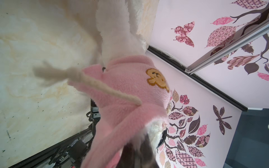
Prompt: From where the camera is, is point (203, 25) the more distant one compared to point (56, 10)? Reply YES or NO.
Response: YES.

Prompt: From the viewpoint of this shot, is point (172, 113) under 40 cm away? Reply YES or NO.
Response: NO.

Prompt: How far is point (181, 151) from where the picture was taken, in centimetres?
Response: 71.4 cm.

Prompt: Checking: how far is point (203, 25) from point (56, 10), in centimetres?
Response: 61.9 cm.

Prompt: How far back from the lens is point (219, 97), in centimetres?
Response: 79.9 cm.

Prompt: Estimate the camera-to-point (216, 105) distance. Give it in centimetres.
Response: 78.6 cm.

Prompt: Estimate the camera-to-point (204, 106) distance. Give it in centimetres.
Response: 78.4 cm.

